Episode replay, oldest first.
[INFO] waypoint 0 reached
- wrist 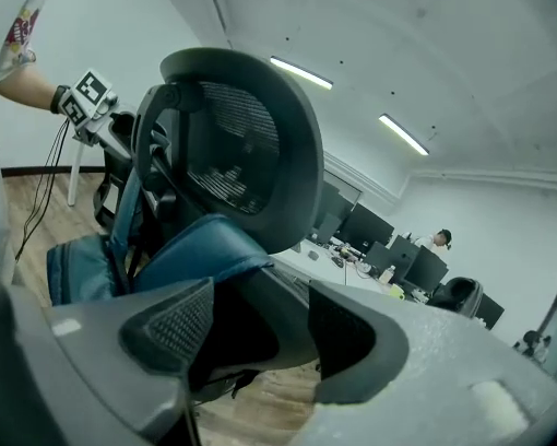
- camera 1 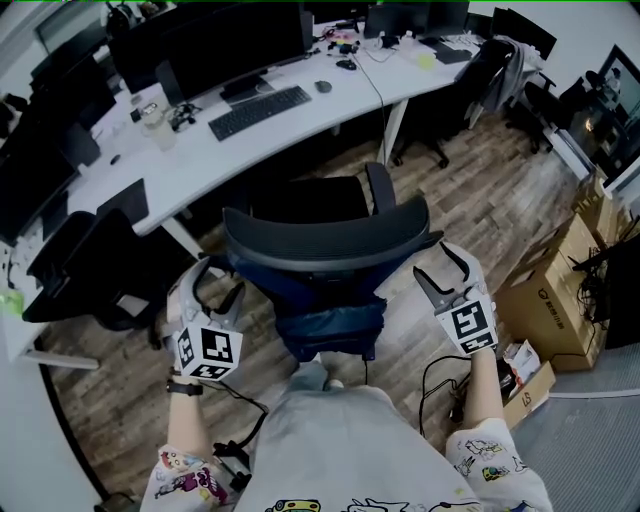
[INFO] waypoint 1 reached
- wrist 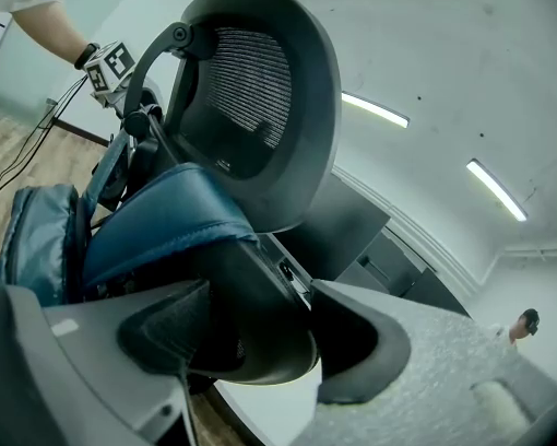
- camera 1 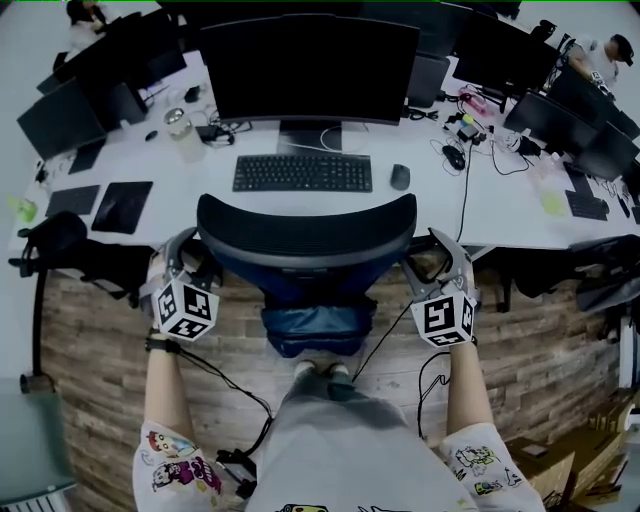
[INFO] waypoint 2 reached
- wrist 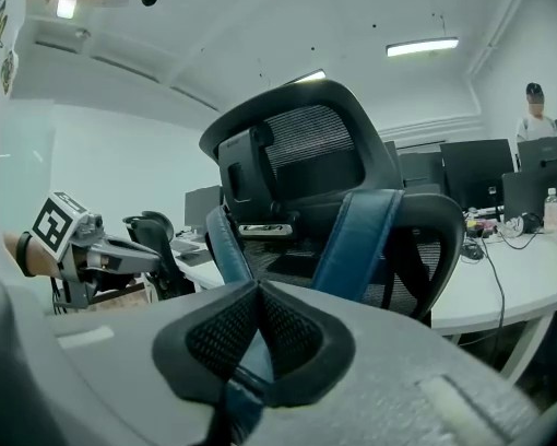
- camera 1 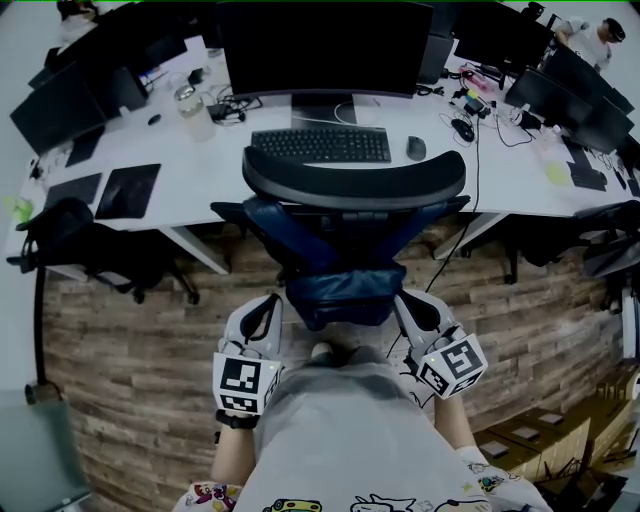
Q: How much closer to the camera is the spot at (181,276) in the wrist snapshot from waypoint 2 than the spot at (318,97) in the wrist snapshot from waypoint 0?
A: 195cm.
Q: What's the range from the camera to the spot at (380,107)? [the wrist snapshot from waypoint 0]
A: 240cm.
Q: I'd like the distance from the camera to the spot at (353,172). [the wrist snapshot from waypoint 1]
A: 291cm.
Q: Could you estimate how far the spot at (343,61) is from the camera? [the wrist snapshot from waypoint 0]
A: 188cm.
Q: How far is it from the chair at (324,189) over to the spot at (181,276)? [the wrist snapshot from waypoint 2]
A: 82cm.
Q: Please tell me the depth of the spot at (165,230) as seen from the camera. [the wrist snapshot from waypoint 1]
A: 8cm.
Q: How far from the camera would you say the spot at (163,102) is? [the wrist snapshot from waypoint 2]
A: 184cm.
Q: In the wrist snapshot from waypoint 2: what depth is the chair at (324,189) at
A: 22cm.
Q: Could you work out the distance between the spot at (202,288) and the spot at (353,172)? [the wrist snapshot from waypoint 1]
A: 333cm.
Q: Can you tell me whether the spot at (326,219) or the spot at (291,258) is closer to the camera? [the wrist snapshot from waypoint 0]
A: The spot at (291,258).
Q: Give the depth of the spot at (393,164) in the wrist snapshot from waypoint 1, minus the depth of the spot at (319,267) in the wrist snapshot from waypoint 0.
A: 155cm.
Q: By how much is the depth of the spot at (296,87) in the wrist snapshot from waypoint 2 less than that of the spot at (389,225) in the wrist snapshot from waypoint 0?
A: 134cm.
